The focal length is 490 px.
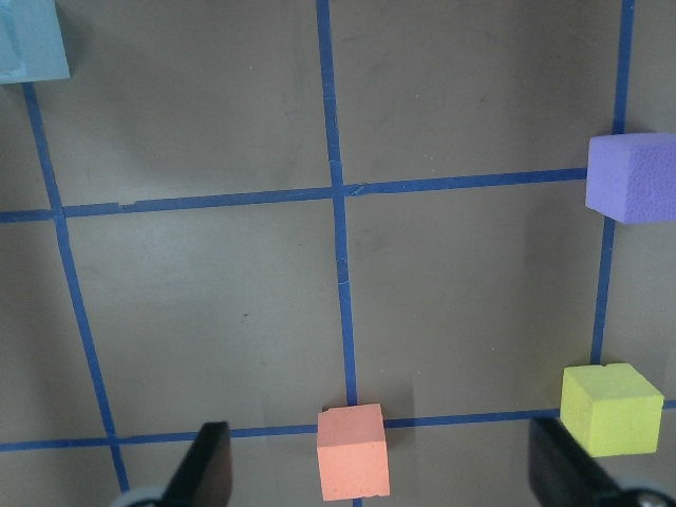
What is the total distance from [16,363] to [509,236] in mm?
481

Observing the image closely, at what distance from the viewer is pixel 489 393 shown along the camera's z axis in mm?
484

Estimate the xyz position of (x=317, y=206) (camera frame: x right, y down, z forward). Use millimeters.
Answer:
(-20, -41, 427)

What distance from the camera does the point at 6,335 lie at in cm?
46.4

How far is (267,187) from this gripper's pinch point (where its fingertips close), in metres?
0.29

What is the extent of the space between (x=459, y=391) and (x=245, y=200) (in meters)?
0.28

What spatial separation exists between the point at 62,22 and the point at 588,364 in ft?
1.80

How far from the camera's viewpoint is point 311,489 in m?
0.52

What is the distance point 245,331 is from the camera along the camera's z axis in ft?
1.52

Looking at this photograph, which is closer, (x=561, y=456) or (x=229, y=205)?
(x=561, y=456)

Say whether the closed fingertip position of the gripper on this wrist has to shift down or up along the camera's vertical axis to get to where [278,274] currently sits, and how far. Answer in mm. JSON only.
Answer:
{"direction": "up", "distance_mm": 39}

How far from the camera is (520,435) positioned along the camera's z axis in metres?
0.50

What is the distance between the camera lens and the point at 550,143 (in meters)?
0.41

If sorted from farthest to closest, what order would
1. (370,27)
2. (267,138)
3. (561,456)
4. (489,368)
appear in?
(489,368) > (267,138) > (370,27) > (561,456)

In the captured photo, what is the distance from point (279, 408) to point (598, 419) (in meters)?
0.29

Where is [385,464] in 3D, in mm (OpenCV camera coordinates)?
(40, 187, 435)

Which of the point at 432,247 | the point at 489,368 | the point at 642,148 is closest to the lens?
the point at 642,148

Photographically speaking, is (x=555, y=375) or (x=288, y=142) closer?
(x=288, y=142)

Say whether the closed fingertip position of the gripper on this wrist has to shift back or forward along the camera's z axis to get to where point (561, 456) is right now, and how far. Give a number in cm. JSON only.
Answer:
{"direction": "back", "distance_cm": 3.7}

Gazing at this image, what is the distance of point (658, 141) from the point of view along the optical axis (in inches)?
14.11

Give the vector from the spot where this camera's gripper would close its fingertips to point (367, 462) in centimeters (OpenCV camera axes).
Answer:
(1.2, 12.7, 27.5)

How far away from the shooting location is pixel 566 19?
38.3cm

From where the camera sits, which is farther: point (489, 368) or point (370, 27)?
point (489, 368)

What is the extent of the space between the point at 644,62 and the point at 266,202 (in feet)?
1.08

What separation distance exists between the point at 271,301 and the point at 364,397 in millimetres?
135

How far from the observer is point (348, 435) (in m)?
0.44

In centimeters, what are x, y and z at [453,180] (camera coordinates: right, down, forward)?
(9.7, -6.3, 42.0)
